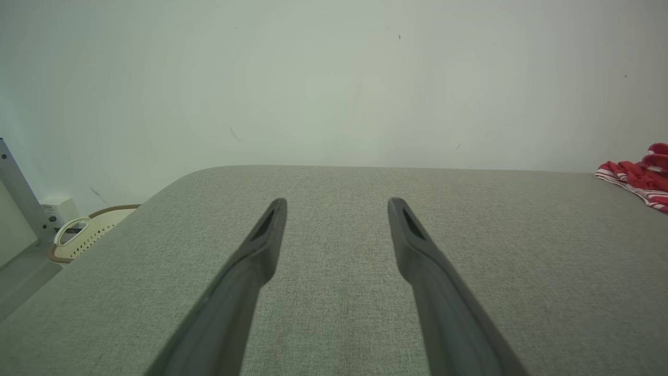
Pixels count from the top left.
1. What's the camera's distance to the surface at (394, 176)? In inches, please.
16.9
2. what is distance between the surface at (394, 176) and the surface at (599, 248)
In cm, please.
26.5
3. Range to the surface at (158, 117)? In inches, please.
23.8
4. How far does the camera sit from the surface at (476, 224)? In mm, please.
300
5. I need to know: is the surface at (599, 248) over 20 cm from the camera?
yes
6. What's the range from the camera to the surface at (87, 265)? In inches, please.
10.5
